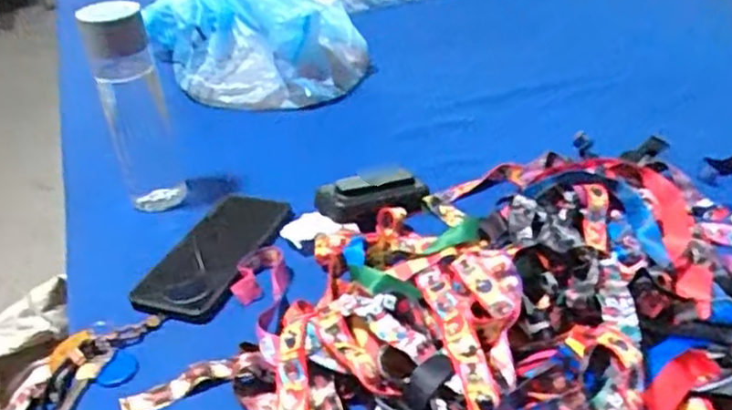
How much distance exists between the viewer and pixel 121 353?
0.550 m

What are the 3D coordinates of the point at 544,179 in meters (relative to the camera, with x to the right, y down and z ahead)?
(0.165, -0.023, 0.651)

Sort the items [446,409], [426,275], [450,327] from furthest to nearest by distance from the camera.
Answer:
[426,275] > [450,327] > [446,409]

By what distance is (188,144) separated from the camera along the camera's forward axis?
1.006 meters

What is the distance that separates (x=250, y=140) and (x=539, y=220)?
1.590 ft

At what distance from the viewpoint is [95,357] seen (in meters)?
0.550

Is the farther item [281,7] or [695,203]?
[281,7]

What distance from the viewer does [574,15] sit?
4.413 feet

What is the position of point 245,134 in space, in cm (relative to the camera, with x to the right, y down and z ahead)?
(-16.1, -9.5, 95.3)

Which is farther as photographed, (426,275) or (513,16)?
(513,16)

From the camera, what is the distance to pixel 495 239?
0.602 meters

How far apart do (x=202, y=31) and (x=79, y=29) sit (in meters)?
0.350

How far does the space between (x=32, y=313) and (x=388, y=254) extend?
0.682 m

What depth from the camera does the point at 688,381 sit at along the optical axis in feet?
1.479

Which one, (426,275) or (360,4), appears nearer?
(426,275)

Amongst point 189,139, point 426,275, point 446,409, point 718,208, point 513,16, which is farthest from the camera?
point 513,16

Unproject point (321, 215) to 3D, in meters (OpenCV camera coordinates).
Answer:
(-0.041, 0.010, 0.653)

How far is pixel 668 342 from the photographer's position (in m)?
0.470

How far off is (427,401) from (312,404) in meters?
0.081

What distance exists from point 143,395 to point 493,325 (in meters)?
0.256

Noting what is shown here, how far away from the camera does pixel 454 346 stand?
18.03 inches

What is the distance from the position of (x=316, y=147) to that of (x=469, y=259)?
1.694ft

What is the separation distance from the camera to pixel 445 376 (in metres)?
0.438
